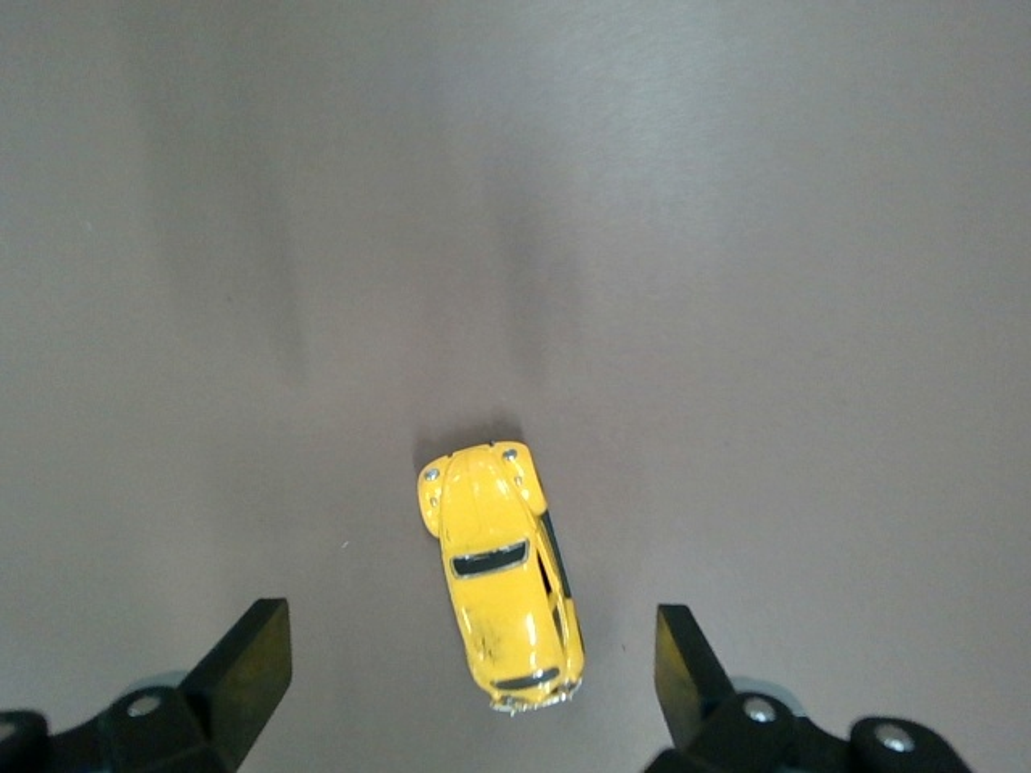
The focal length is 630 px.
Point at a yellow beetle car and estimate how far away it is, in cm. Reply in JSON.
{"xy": [480, 495], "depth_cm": 22.8}
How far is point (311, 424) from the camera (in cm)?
25.7
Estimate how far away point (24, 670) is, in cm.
27.2
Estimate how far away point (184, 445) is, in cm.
26.0
